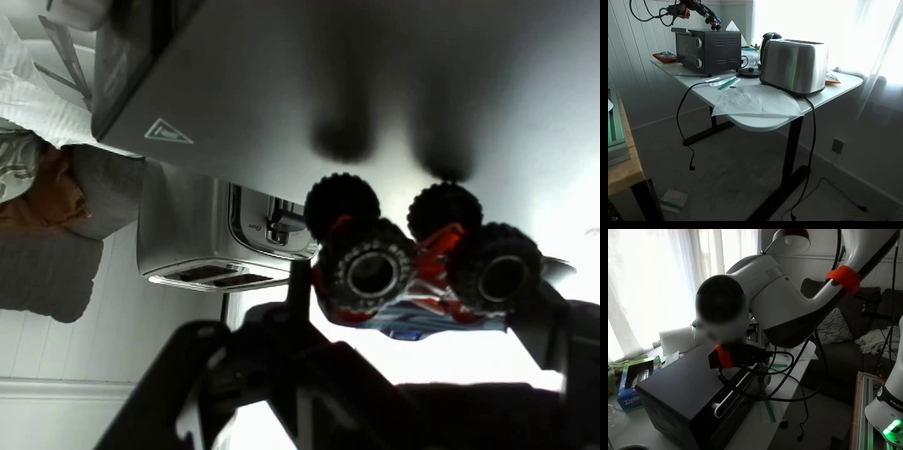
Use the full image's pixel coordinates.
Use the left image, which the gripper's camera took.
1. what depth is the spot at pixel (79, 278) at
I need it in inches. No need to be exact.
64
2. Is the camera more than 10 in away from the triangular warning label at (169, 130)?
no
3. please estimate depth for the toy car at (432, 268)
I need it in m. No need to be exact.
0.15
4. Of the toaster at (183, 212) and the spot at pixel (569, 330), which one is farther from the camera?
toaster at (183, 212)
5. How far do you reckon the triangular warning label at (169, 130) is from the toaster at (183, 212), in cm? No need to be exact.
35
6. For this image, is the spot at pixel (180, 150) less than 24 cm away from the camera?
yes
